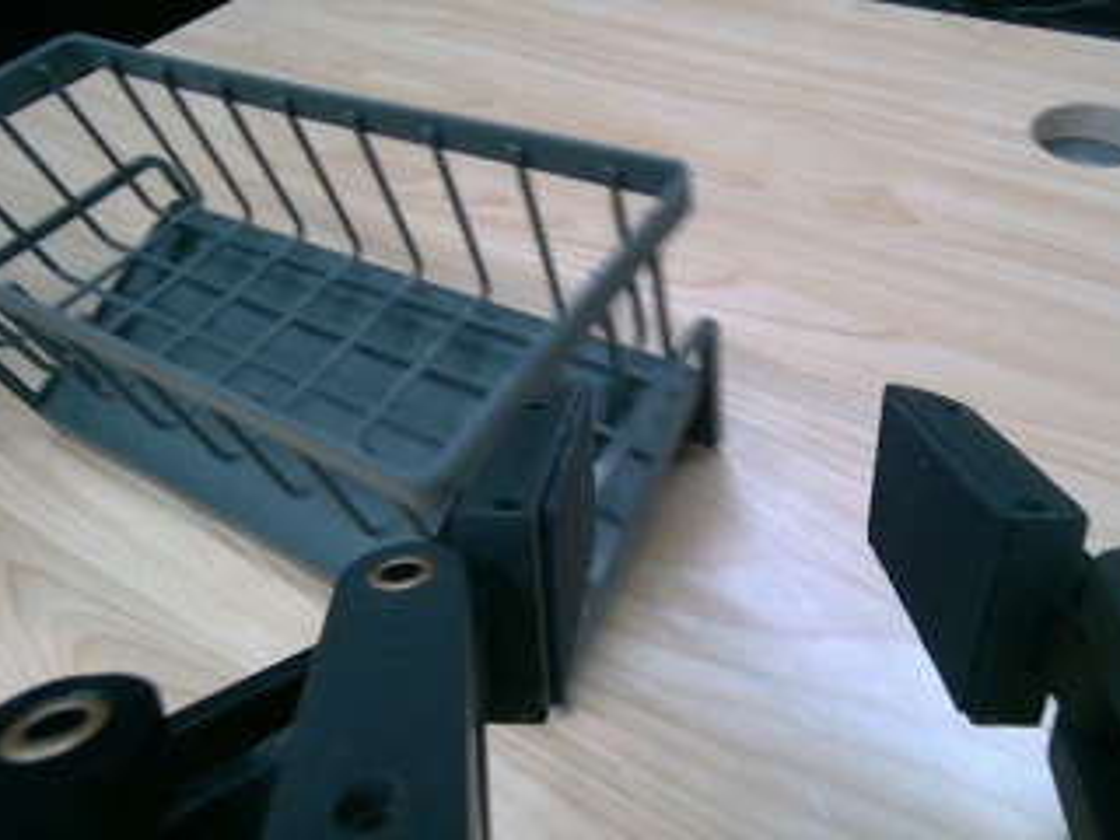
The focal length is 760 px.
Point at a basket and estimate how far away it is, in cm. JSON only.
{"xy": [274, 274], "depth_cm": 26.0}
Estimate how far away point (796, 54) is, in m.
0.40
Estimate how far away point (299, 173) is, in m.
0.37
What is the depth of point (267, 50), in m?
0.47
